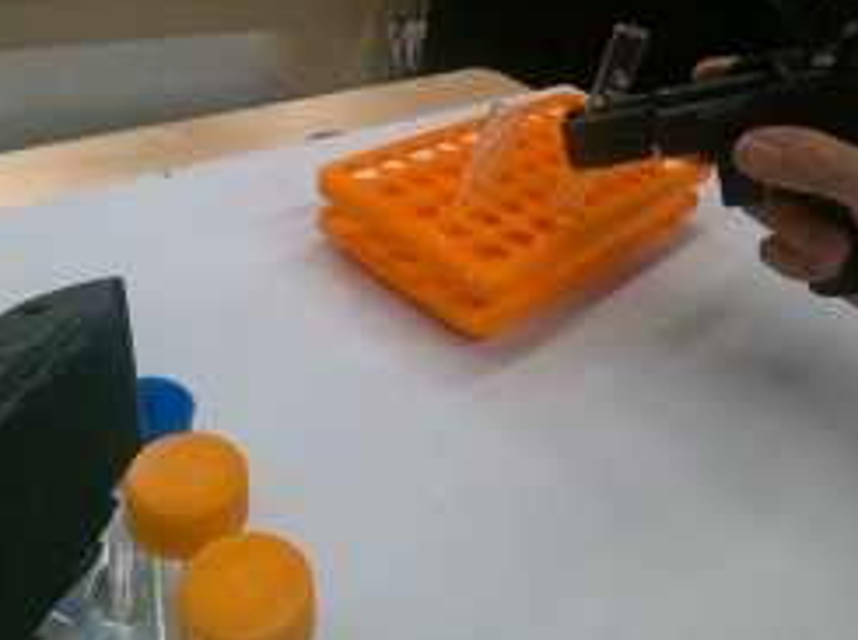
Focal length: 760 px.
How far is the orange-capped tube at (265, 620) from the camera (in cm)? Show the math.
Physical span ≈ 1.9 cm
Opposite edges: (180, 620), (313, 620)
Span in pixels = 313 - 180 = 133 px
Distance = focal length · physical span / span in pixels = 760 · 1.9 / 133 = 10.9 cm
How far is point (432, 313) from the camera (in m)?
0.392
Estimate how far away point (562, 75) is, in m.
1.483
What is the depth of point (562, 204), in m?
0.399
